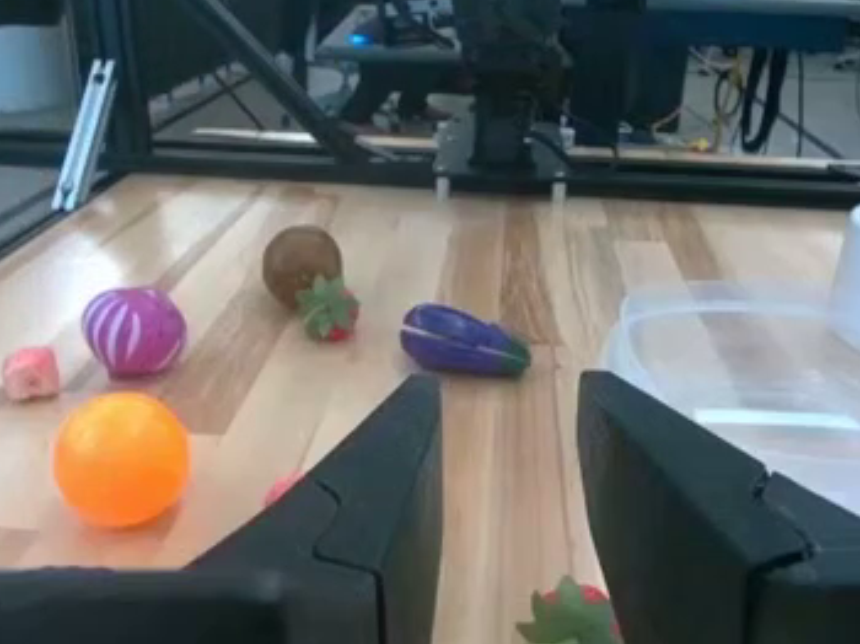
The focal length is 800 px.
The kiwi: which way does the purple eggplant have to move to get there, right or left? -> Left
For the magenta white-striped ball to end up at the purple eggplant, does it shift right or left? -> Right
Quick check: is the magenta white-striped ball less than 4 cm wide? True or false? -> False
